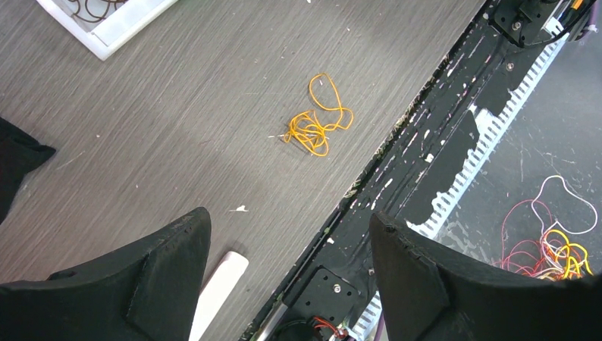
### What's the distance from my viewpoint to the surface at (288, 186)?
16.7 in

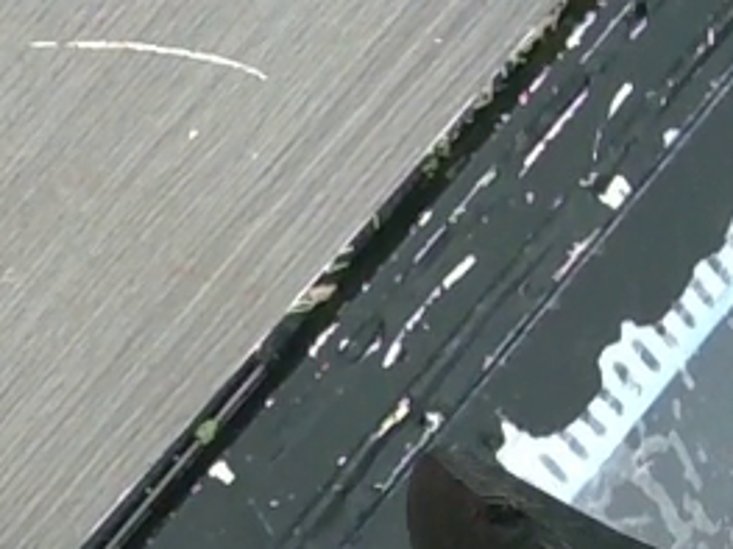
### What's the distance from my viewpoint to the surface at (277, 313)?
16.5 in

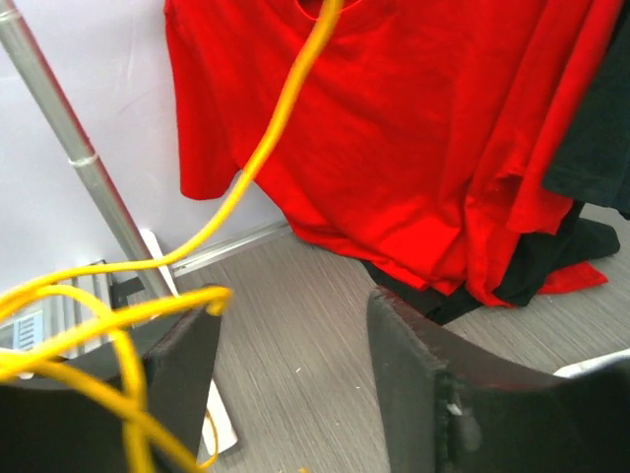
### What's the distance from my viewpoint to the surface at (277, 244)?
24.9 in

